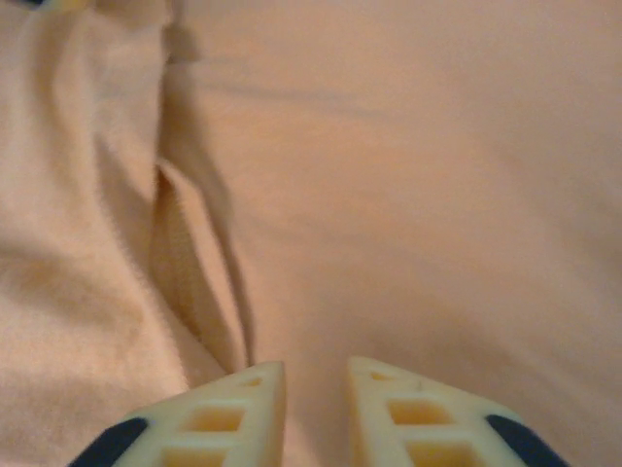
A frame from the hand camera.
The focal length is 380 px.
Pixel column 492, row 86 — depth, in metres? That's 0.151 metres.
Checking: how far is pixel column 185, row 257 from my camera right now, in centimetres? I'd say 13.6 centimetres.
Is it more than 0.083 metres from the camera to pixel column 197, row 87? yes
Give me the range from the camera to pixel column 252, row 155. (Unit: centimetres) Close to 14.5 centimetres.
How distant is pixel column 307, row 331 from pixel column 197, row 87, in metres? Just about 0.106 metres.
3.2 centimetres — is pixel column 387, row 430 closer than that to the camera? no
